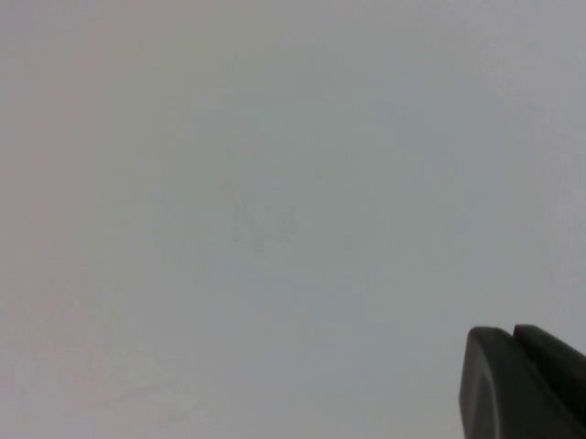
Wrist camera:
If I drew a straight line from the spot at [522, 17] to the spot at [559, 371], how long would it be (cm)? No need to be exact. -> 31 cm
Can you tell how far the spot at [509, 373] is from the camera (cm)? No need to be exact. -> 9 cm
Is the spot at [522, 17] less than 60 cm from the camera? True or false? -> True
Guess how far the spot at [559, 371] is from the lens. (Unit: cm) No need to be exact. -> 9 cm
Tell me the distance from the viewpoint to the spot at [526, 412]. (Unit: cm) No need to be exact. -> 8 cm
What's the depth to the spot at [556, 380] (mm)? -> 92 mm
